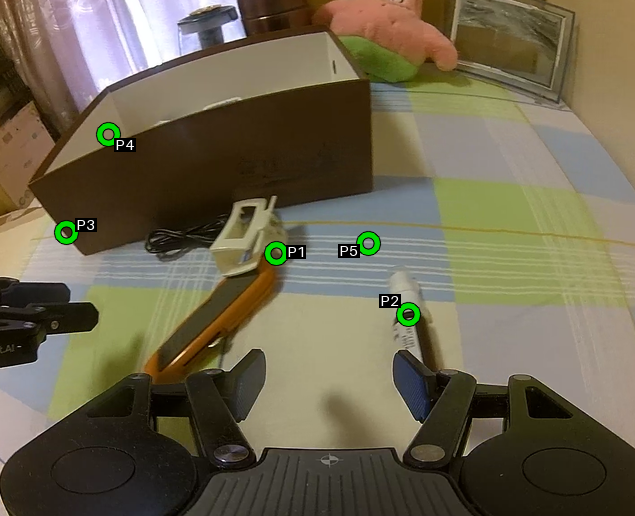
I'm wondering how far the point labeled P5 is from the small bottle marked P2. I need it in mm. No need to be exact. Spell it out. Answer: eighty-seven millimetres
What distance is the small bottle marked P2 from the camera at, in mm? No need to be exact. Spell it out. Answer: two hundred eleven millimetres
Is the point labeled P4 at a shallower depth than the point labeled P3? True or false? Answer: false
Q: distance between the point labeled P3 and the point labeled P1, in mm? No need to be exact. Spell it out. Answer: two hundred forty-seven millimetres
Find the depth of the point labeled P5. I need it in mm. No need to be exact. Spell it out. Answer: two hundred eighty-two millimetres
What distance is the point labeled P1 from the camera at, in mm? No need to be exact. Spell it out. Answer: two hundred ninety millimetres
